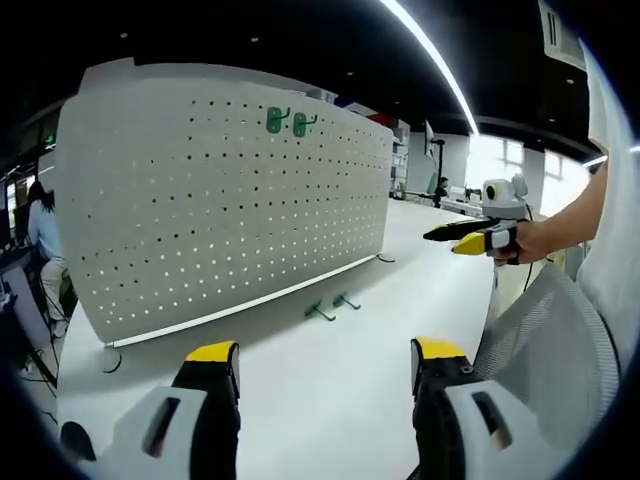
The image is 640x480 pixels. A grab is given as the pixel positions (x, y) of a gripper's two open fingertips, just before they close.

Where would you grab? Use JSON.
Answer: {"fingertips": [[308, 303], [329, 322]]}

